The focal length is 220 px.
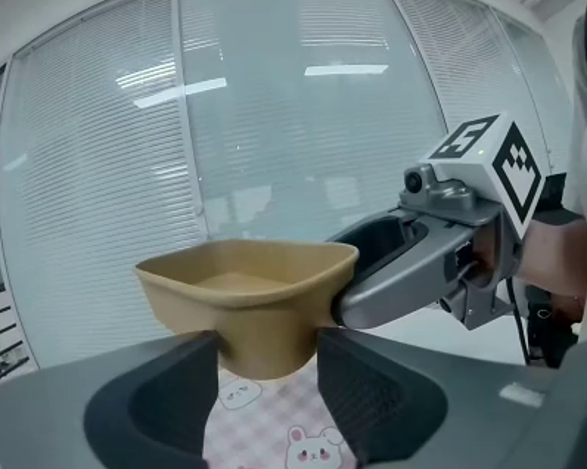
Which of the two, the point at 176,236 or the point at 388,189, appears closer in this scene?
the point at 176,236

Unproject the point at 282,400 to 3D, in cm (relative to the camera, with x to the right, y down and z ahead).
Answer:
(-1.4, 29.3, 34.5)

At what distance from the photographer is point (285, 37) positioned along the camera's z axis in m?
0.718

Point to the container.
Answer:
(251, 297)

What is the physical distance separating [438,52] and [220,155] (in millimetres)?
1211

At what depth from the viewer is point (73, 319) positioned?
67.0cm

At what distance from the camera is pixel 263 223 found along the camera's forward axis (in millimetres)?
768

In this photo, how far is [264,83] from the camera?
724 millimetres

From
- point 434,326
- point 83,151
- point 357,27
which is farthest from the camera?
point 357,27

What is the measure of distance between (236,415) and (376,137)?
946 mm

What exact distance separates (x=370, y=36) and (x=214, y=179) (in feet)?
3.121

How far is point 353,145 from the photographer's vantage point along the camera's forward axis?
0.798 m

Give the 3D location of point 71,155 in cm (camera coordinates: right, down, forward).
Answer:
(-89.7, -31.3, 61.8)

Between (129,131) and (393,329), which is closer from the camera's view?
(393,329)

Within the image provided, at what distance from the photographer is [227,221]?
0.746m

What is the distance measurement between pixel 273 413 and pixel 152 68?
114.0cm

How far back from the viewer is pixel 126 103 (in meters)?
0.642

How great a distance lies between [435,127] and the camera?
2.798 feet
